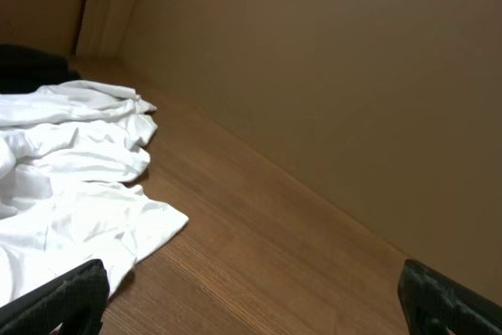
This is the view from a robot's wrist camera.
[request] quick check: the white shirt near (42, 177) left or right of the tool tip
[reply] left
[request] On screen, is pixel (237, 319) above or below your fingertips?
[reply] below
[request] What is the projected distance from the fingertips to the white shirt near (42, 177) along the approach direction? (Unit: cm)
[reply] 19.5
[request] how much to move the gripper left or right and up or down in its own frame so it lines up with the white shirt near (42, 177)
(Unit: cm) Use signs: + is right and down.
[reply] -21.5, 6.9
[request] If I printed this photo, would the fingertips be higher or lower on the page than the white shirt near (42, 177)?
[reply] lower
